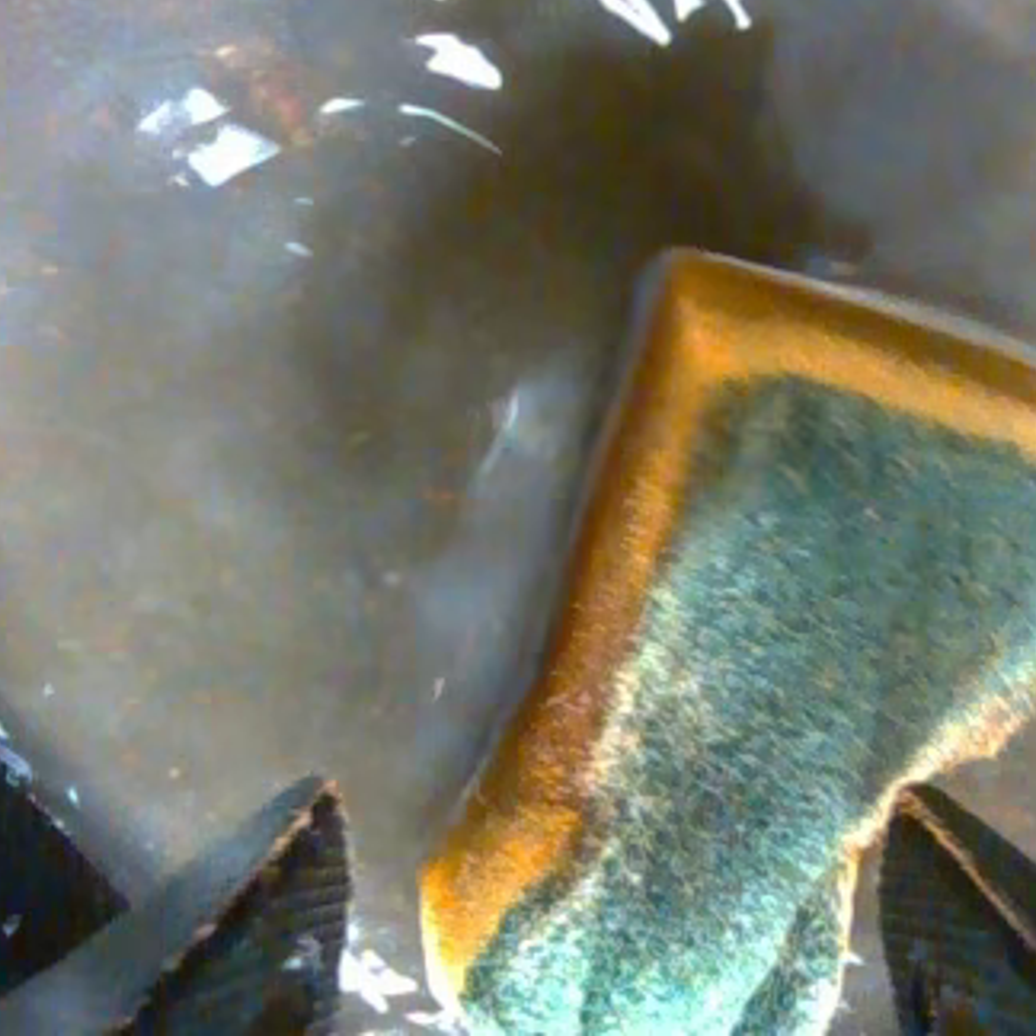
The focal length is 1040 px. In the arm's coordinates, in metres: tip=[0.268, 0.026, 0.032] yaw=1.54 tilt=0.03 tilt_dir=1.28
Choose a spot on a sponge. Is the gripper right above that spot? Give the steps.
Sponge: pixel (871, 449)
Going straight down, the gripper lands at: (606, 751)
Error right in the picture ≈ 0.023 m
Error up in the picture ≈ 0.034 m
Picture right, in the arm's axes = (cos(yaw), sin(yaw)) = (cos(1.54), sin(1.54)) = (0.031, 1.000)
Picture up, in the arm's axes = (-sin(yaw), cos(yaw)) = (-1.000, 0.031)
Move = error right × picture right + error up × picture up = 0.023 × (0.031, 1.000) + 0.034 × (-1.000, 0.031) = (-0.033, 0.024) m
Goal = tip + move = (0.268, 0.026) + (-0.033, 0.024) = (0.235, 0.050) m
Length of the move = √((-0.033)² + 0.024²) = 0.041 m
Lined up (within 0.02 m)? 0.041 ≥ 0.02, so no
